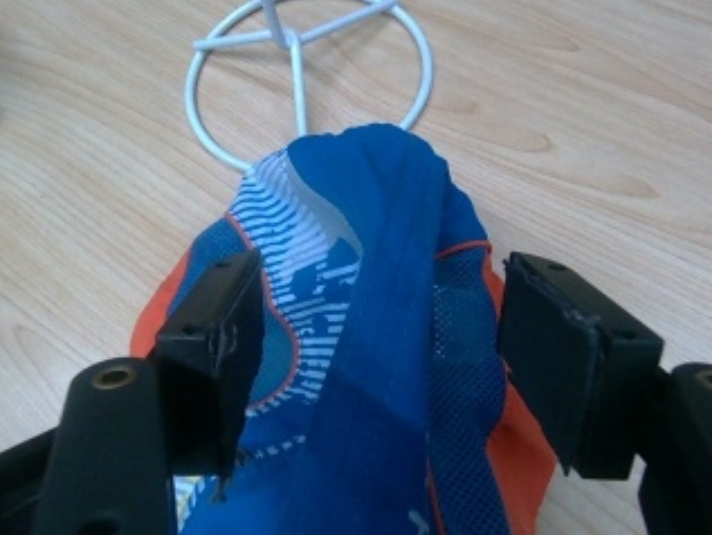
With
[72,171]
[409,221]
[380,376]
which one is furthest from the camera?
[72,171]

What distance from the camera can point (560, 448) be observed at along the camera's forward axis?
0.265 feet

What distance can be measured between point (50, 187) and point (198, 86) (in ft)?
0.326

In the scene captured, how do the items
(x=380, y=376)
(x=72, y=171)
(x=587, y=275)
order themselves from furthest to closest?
1. (x=72, y=171)
2. (x=587, y=275)
3. (x=380, y=376)

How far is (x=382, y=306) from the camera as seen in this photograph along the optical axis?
12.8 cm

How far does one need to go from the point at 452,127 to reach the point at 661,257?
113mm

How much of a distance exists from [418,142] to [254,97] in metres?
0.135

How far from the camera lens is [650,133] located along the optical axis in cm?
24.1

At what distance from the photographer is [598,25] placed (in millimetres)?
269

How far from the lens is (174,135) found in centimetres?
26.5

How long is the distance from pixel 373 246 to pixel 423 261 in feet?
0.048

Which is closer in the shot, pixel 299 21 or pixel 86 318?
pixel 86 318

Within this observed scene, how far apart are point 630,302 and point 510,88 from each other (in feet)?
0.404

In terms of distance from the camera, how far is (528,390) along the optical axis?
0.300 feet

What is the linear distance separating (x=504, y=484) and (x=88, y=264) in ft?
0.693

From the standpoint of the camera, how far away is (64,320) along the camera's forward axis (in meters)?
0.228

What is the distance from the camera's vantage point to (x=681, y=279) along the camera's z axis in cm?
21.3

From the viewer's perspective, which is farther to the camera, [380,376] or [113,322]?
[113,322]

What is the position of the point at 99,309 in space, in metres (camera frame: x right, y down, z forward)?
(-0.123, 0.020, 0.229)

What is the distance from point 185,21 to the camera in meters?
0.300

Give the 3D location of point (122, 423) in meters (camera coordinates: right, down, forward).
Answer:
(-0.028, 0.019, 0.057)

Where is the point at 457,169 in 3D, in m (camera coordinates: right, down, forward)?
(0.049, -0.048, 0.242)

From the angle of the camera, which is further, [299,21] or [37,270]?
[299,21]
